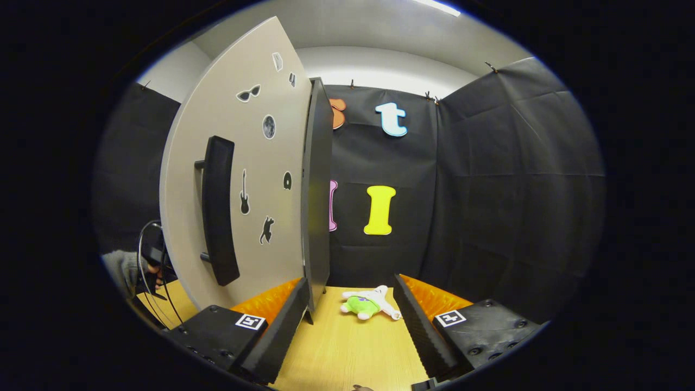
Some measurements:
(1) Which is closest to the camera between the point at (359, 258) and the point at (319, 136)?
(a) the point at (359, 258)
(b) the point at (319, 136)
Solution: b
(2) Which is closest to the camera between the point at (304, 237) and the point at (416, 187)?
(a) the point at (416, 187)
(b) the point at (304, 237)
Solution: b
(3) Give me the range from the camera to the point at (459, 275).
(a) 0.573 m
(b) 0.295 m
(c) 0.152 m
(d) 1.111 m
Solution: a
(4) The point at (459, 275) from the point at (319, 136), distance?
(a) 0.243 m
(b) 0.792 m
(c) 0.439 m
Solution: b
(5) What's the as-the-crow-flies distance from the point at (416, 187) to the point at (354, 168)?
(a) 0.466 m
(b) 0.217 m
(c) 0.318 m
(d) 0.684 m
Solution: c
